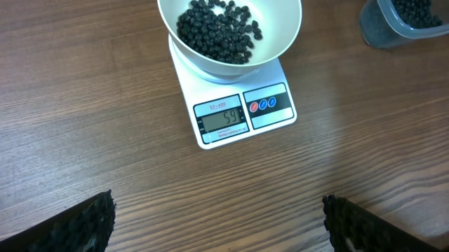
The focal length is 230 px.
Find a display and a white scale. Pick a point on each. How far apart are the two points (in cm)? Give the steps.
Display: at (223, 119), depth ≈ 31.2 cm
White scale: at (239, 109), depth ≈ 31.8 cm
Difference in the image plane ≈ 2.6 cm
Depth difference = 31.8 - 31.2 = 0.6 cm
Distance = sqrt(difference in the image plane^2 + depth difference^2) = sqrt(2.6^2 + 0.6^2) = 2.7 cm
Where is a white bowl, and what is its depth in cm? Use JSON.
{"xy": [278, 14], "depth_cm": 30.3}
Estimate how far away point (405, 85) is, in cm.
40.6
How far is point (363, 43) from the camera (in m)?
0.408
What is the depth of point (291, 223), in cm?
32.1
